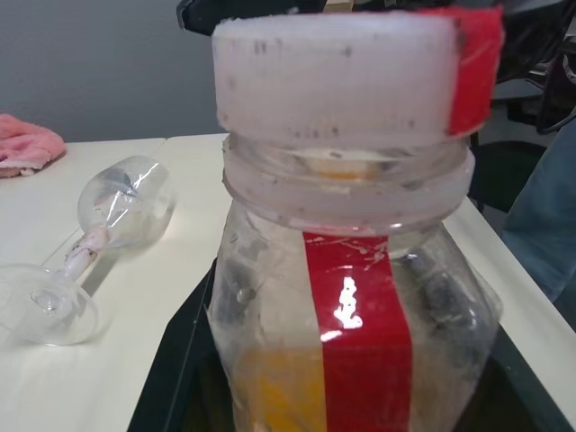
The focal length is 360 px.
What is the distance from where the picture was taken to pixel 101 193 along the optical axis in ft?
0.963

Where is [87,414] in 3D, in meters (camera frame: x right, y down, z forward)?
(-0.112, 0.108, 0.195)

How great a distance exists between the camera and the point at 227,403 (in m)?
0.065

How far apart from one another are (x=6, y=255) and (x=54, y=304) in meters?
0.163

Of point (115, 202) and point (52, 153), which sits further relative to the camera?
point (52, 153)

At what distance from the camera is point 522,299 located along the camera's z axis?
10.10 inches

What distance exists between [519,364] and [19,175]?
62.3cm

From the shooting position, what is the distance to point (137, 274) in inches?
11.60

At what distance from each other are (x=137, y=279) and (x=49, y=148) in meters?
0.381

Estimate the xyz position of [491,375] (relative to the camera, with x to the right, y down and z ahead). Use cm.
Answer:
(3.7, 2.8, 6.3)

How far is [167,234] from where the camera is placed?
0.343m

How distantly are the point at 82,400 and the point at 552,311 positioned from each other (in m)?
0.310

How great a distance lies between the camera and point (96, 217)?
0.287 metres

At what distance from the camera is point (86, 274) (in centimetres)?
29.6

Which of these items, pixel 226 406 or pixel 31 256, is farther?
pixel 31 256

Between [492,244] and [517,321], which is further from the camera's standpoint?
[492,244]

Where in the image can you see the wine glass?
[127, 201]

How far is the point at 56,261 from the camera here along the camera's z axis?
1.041 ft
